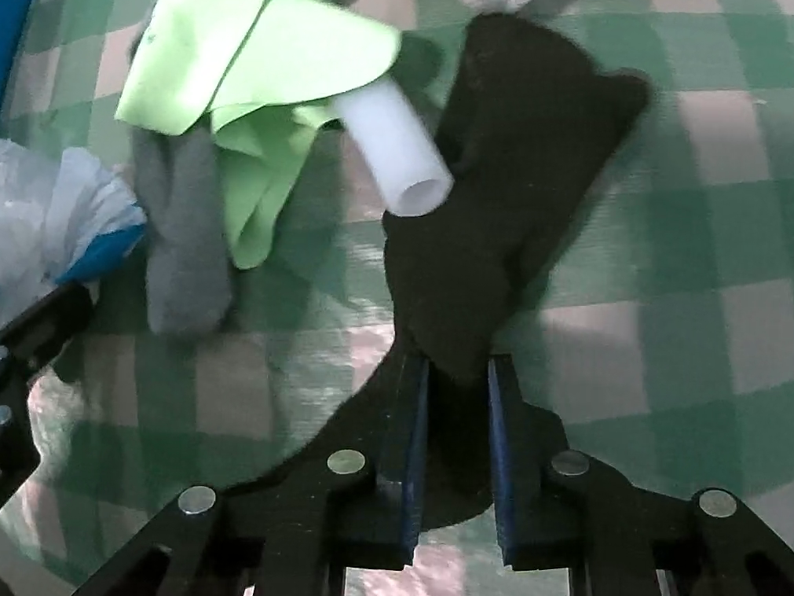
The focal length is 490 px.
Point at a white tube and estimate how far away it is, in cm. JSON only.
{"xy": [400, 157], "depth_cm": 13.6}
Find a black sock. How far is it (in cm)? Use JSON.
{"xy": [510, 181], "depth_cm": 13.9}
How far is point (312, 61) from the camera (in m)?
0.141
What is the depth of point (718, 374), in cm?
13.9
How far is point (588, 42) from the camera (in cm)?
16.1
